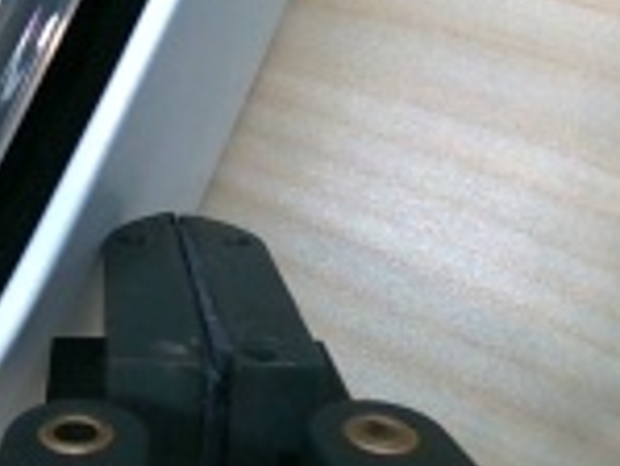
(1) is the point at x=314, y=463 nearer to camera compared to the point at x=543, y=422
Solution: yep
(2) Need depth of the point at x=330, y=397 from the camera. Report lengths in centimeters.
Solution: about 8.1 cm
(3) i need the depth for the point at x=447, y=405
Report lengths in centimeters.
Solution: about 15.2 cm
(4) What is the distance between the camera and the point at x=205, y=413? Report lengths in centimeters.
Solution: about 7.8 cm
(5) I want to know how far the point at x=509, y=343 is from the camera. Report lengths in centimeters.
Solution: about 15.6 cm
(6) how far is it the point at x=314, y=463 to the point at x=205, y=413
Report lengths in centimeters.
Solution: about 1.2 cm
